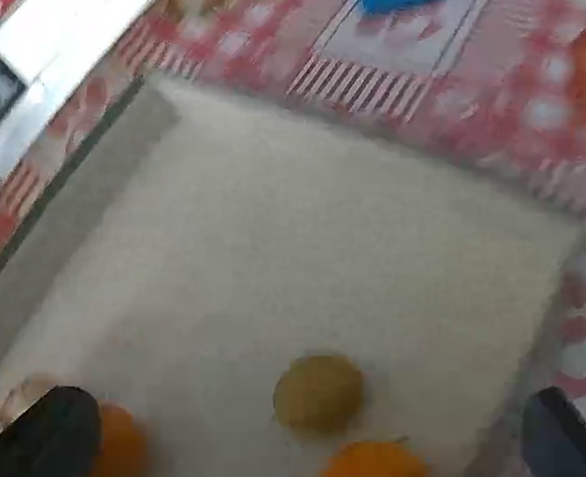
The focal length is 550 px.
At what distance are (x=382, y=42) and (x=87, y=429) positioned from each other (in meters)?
0.218

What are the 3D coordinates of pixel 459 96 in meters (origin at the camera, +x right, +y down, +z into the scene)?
(0.070, -0.060, 0.220)

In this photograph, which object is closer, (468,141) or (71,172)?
(468,141)

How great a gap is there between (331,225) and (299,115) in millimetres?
43

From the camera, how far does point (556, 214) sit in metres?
0.147

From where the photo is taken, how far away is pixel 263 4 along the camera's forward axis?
0.302 metres

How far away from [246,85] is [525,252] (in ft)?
0.542

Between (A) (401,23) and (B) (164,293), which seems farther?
(A) (401,23)

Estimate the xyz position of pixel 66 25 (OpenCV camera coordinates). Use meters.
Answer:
(-0.659, -0.613, 1.417)

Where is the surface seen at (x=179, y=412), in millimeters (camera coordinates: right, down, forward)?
(-42, 63, 190)

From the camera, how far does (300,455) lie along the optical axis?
6.60 inches

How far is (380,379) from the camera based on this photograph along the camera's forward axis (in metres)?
0.171

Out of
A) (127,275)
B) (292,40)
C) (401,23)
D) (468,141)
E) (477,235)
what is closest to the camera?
(477,235)

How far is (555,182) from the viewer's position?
0.185m

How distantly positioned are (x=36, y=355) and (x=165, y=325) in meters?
0.072

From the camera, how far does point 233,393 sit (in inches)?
7.37

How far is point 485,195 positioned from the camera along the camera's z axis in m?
0.164

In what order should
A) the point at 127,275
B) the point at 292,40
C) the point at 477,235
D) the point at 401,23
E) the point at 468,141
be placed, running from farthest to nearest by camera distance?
1. the point at 292,40
2. the point at 401,23
3. the point at 127,275
4. the point at 468,141
5. the point at 477,235

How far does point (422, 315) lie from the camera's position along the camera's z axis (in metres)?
0.178

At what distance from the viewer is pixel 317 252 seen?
0.203m

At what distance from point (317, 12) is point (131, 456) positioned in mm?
236

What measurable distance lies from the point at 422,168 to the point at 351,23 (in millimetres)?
127

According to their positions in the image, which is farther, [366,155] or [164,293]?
[164,293]
